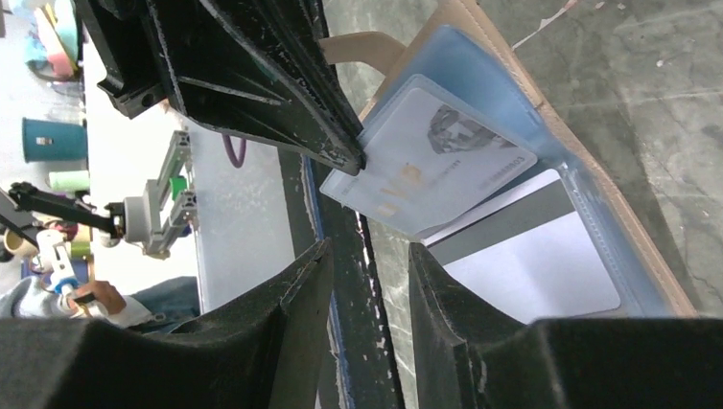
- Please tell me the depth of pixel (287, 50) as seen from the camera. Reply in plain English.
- Pixel (287, 50) sits about 0.149 m away.
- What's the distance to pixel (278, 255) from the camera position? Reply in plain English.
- 0.442 m.
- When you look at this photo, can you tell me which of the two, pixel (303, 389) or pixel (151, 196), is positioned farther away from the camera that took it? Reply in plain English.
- Pixel (151, 196), by depth.
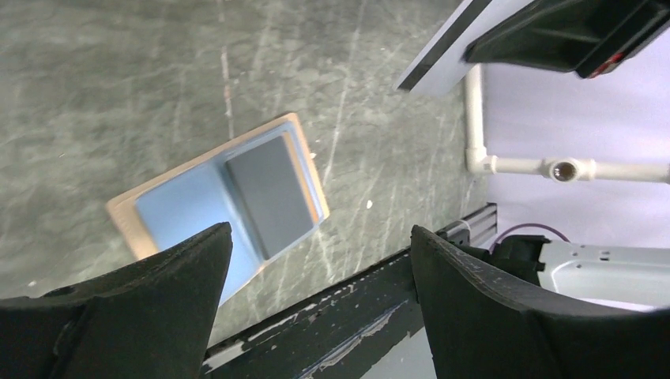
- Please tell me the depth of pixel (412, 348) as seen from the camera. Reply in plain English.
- Pixel (412, 348) sits about 0.484 m away.
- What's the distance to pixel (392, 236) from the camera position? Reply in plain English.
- 0.434 m.
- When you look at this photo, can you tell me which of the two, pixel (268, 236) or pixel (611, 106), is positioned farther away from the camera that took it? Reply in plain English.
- Pixel (611, 106), by depth.
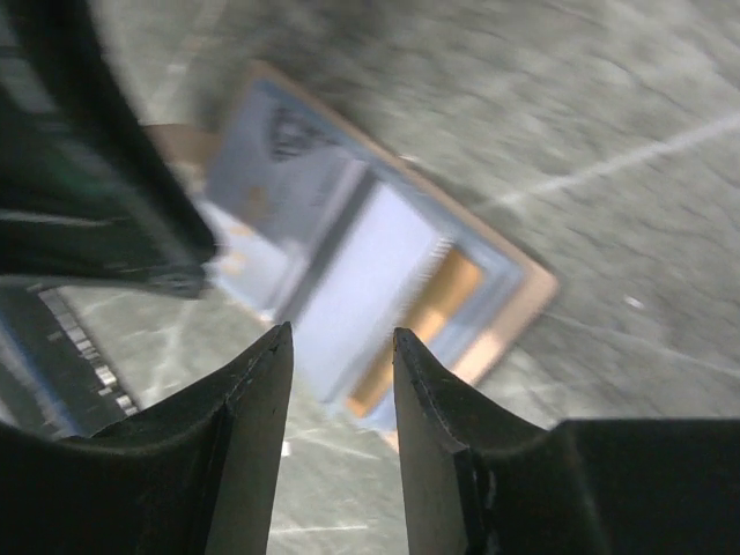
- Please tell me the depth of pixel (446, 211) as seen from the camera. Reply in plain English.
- Pixel (446, 211) sits about 0.201 m away.
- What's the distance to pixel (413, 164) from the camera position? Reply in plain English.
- 0.203 m.
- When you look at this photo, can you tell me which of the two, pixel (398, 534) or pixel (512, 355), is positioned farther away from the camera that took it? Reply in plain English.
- Pixel (398, 534), by depth.
